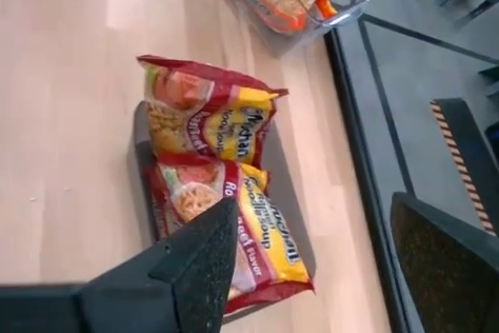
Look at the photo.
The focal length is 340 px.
<question>depth from camera for the orange Maruchan packet @ (283, 6)</question>
<answer>467 mm</answer>
<question>Could a parallel gripper set to 40 mm close around the red-and-yellow Maruchan noodle packet @ (211, 104)? Yes or no?</question>
<answer>No</answer>
<question>please estimate depth for the red-and-yellow Maruchan noodle packet @ (211, 104)</question>
<answer>275 mm</answer>
